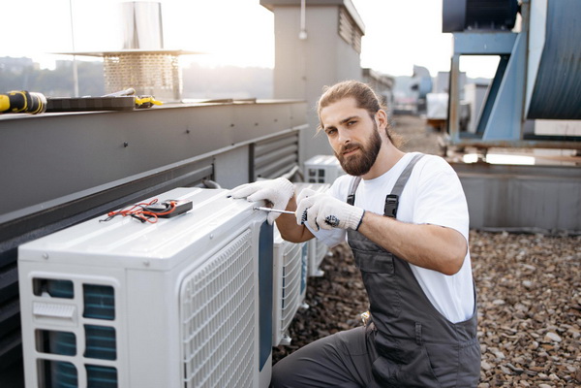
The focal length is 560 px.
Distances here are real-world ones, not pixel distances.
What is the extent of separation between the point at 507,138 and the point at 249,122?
378cm

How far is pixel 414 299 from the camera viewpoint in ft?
7.48

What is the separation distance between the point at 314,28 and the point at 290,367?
6.54m

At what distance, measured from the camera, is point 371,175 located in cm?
261

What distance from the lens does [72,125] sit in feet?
6.70

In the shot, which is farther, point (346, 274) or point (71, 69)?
point (346, 274)

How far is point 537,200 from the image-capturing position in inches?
255

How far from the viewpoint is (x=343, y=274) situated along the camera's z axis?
513 cm

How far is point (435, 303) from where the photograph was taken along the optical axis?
7.45 ft

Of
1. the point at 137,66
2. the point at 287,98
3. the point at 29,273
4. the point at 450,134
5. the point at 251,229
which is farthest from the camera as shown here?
the point at 287,98

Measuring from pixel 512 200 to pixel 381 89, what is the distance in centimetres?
1895

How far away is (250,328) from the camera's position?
7.20ft

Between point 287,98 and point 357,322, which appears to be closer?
point 357,322

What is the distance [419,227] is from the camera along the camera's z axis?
2.15 meters

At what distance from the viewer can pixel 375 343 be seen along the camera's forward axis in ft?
8.09

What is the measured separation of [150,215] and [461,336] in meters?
1.34

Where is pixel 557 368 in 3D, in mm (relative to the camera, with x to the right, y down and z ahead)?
(1636, 1066, 3414)

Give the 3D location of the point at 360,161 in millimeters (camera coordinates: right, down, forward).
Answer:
(316, -146, 2502)

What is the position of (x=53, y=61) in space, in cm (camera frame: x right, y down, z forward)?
(-163, -91, 382)

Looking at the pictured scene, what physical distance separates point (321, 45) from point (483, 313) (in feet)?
17.1

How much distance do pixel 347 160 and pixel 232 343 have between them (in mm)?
998

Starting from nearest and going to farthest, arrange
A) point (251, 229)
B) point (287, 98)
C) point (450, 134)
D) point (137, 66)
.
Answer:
point (251, 229) < point (137, 66) < point (450, 134) < point (287, 98)
